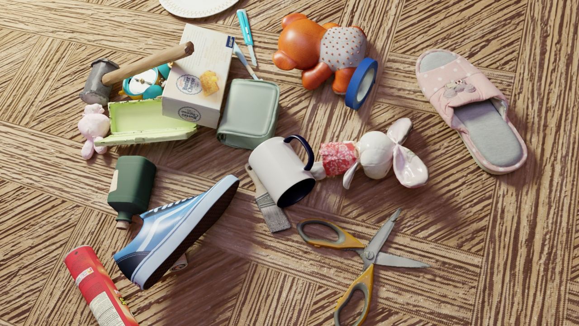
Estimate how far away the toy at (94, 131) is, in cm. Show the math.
Edge pixels: (93, 103), (100, 154)
Actual size across the view ~ 10.4 cm
Size in the image = sqrt((100 - 93)**2 + (154 - 103)**2) = 51 px
Focal length ~ 420 px
Depth = focal length * actual size / size in the image = 420 * 10.4 / 51 = 85.6 cm
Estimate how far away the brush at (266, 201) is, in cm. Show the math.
Edge pixels: (245, 164), (282, 230)
Actual size across the view ~ 13.7 cm
Size in the image = sqrt((282 - 245)**2 + (230 - 164)**2) = 76 px
Depth = focal length * actual size / size in the image = 420 * 13.7 / 76 = 75.7 cm
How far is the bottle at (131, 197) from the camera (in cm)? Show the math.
Edge pixels: (138, 155), (120, 229)
Actual size across the view ~ 14.0 cm
Size in the image = sqrt((138 - 120)**2 + (229 - 155)**2) = 76 px
Depth = focal length * actual size / size in the image = 420 * 14.0 / 76 = 77.4 cm
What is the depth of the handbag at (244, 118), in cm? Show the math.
Edge pixels: (257, 80), (242, 148)
Actual size across the view ~ 13.2 cm
Size in the image = sqrt((257 - 242)**2 + (148 - 80)**2) = 70 px
Depth = focal length * actual size / size in the image = 420 * 13.2 / 70 = 79.2 cm
